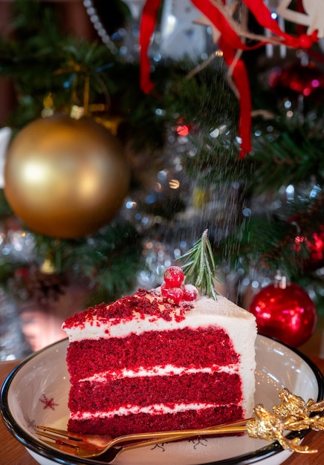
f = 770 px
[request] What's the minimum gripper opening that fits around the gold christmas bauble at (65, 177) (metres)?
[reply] 0.100 metres
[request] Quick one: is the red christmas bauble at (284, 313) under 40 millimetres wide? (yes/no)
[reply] No
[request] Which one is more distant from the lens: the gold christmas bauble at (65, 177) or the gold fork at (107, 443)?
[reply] The gold christmas bauble
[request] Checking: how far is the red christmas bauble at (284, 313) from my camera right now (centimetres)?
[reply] 58.8 centimetres
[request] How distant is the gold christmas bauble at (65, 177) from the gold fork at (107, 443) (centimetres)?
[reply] 25.3 centimetres
